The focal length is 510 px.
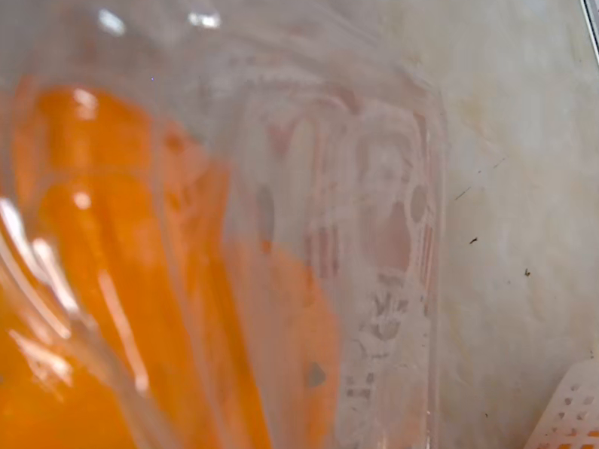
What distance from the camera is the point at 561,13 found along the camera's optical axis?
0.360 meters

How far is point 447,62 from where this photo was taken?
0.297 m

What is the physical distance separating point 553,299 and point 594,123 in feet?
0.402

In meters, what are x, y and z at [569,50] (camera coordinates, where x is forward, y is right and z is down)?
(0.359, 0.177, -0.103)

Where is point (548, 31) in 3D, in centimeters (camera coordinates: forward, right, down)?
(35.0, 15.9, -11.2)

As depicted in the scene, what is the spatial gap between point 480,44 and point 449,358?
17.0cm

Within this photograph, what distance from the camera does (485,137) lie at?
0.306 meters

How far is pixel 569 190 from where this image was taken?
340 millimetres

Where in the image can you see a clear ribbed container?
[261, 184]

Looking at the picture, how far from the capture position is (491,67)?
1.038ft

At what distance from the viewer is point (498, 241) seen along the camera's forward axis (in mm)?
299

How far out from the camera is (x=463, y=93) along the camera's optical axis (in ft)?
0.988

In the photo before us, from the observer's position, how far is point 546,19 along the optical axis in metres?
0.350
